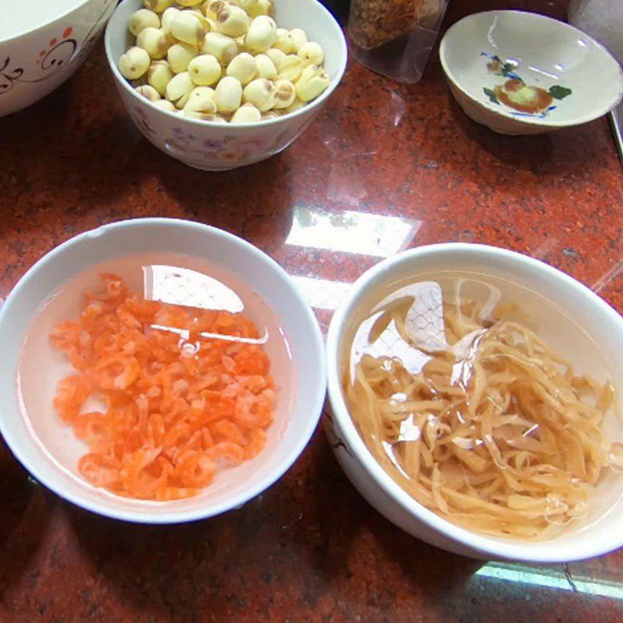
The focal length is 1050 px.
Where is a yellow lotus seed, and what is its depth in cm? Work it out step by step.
Location: (228, 95)
Edges: (225, 114), (230, 76)
Size in pixels = √((230 - 225)² + (114 - 76)²) = 38 px
Actual size ≈ 1.5 cm
Depth = focal length × actual size / size in pixels = 1050 × 1.5 / 38 = 41.4 cm
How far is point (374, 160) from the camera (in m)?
0.483
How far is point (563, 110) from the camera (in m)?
0.517
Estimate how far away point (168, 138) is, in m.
0.416
